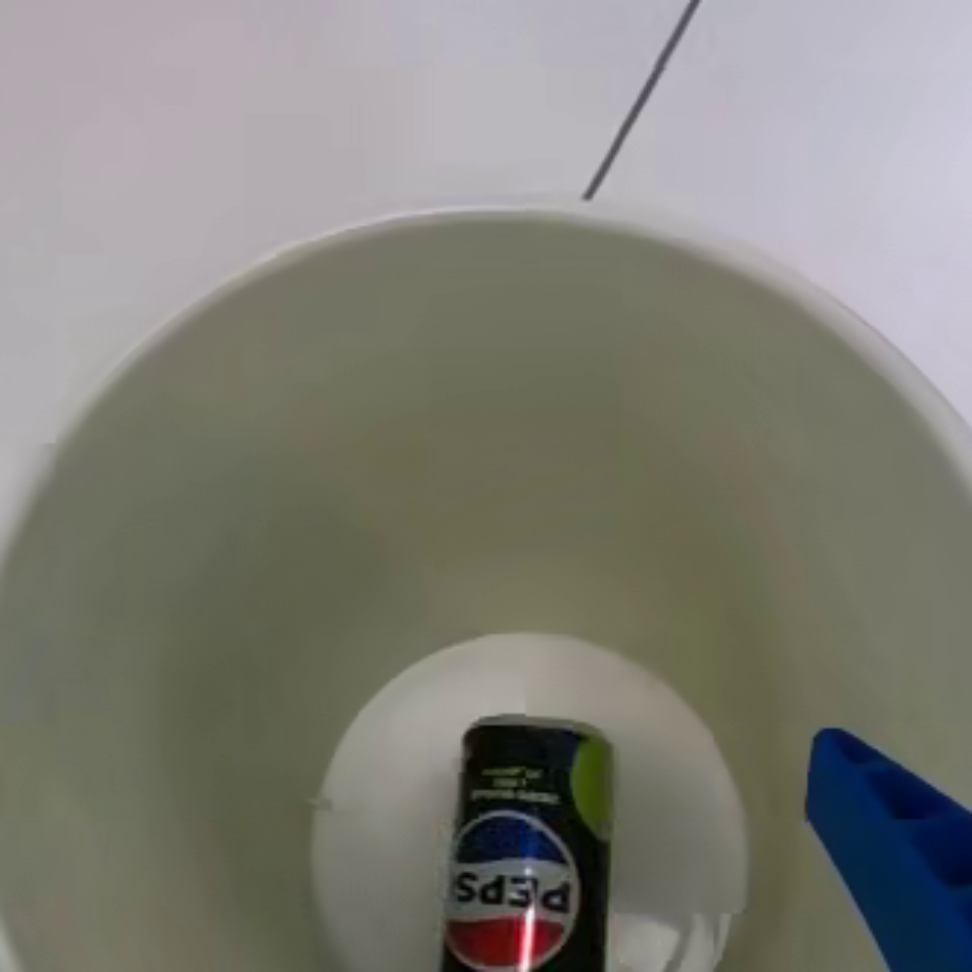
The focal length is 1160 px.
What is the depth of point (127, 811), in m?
0.279
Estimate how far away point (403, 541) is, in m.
0.367
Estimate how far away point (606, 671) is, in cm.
42.0
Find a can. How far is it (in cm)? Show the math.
Pixel: (530, 870)
Opposite edges: (448, 902), (606, 907)
Apparent size = √((606 − 448)² + (907 − 902)²) = 158 px
True size ≈ 4.6 cm
Distance = focal length × true size / apparent size = 1160 × 4.6 / 158 = 33.8 cm
